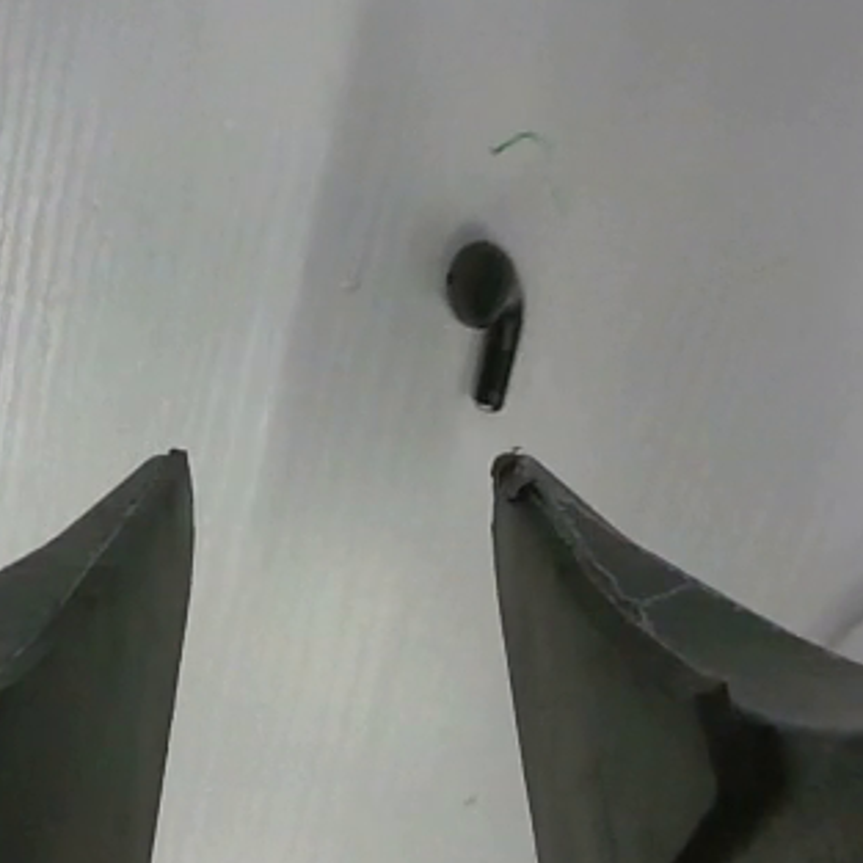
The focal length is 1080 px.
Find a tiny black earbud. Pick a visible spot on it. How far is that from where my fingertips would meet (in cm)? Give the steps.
Where the fingertips would meet: at (342, 475), depth ≈ 14.9 cm
Tiny black earbud: at (481, 274), depth ≈ 19.6 cm
Forward = object depth − fingertip depth = 19.6 − 14.9 = 4.7 cm
Right of the fingertips ≈ 2.5 cm
Down from the fingertips ≈ -3.1 cm
Distance = √(forward² + right² + down²) = √(4.7² + 2.5² + (-3.1)²) = 6.2 cm
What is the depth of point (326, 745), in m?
0.221
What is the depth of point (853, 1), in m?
0.192
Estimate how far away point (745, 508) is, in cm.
21.5
